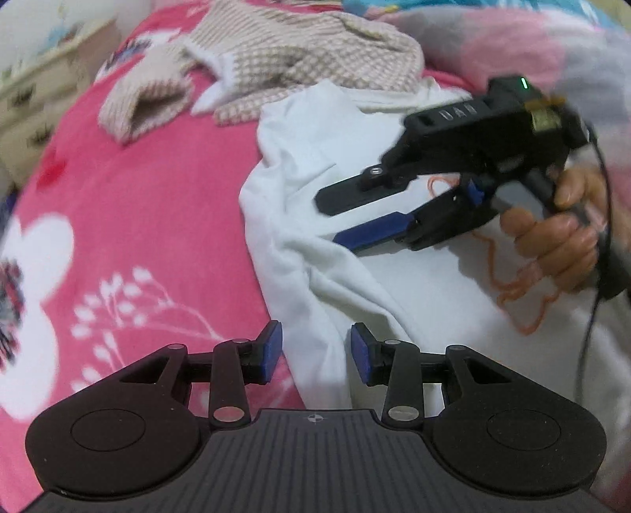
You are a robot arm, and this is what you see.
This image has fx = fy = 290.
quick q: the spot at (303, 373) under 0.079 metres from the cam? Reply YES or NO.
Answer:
NO
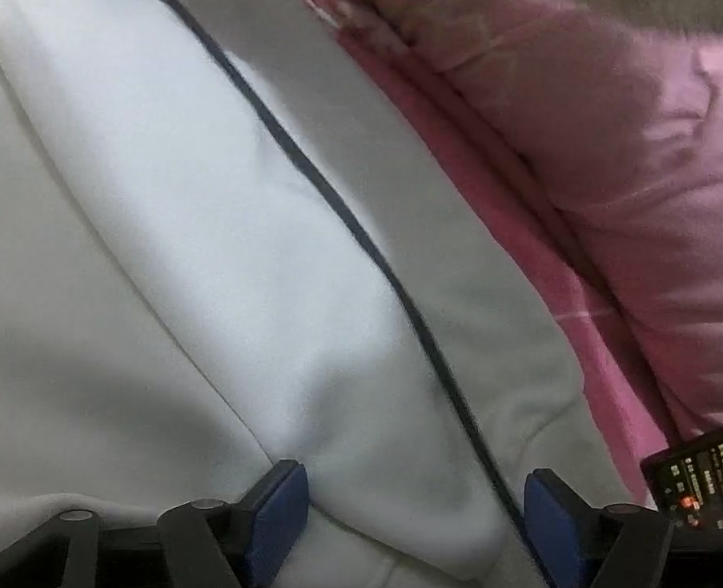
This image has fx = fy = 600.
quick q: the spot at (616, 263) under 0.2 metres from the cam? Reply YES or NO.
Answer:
NO
